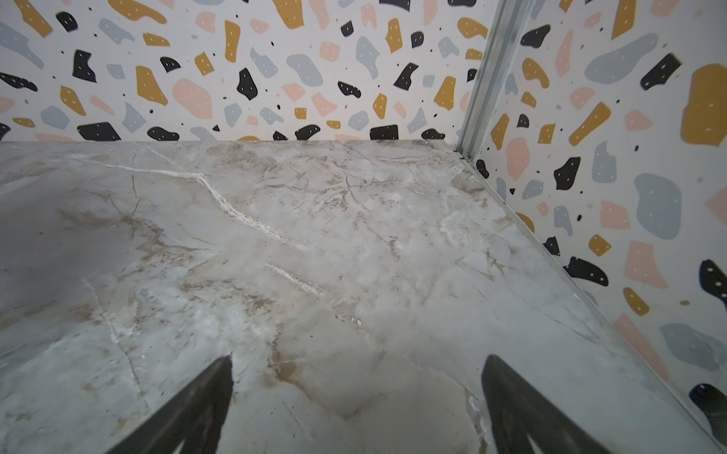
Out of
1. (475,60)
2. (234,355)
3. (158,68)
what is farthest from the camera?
(475,60)

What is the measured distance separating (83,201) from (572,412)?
51.3 cm

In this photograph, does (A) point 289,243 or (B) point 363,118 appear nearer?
(A) point 289,243

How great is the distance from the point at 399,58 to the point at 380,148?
137mm

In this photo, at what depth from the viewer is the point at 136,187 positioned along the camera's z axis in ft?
1.074

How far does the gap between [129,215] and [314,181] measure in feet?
0.712

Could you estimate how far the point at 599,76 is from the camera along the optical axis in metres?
0.290

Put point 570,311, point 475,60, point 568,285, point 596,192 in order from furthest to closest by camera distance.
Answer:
point 475,60
point 596,192
point 568,285
point 570,311

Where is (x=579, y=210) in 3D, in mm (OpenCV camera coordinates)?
(271, -17, 313)

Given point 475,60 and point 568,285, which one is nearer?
point 568,285

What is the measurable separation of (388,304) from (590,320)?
0.183 m

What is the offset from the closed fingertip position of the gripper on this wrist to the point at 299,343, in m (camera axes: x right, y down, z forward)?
(-0.045, 0.036, 0.103)

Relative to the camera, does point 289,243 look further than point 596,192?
No

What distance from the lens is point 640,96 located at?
25.5cm

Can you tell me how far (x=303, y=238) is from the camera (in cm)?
27.9

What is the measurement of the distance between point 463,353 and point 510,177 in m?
0.320

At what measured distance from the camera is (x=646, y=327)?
229mm

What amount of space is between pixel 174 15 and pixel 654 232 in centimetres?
62.1

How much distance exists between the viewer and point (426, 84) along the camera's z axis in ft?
1.461

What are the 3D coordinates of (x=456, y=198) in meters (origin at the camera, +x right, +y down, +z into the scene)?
(0.137, -0.035, 0.359)

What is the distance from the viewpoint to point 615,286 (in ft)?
0.862

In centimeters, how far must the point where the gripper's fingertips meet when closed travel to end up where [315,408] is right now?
10.0

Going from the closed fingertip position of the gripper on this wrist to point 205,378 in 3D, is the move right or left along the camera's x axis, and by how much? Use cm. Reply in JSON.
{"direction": "left", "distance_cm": 4.7}

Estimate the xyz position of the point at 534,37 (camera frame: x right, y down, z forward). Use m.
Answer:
(0.250, -0.250, 0.362)

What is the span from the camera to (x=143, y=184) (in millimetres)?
334

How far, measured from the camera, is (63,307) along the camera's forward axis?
0.207 m

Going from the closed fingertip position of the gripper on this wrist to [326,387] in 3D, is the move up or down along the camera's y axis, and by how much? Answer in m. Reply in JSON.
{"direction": "down", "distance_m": 0.056}
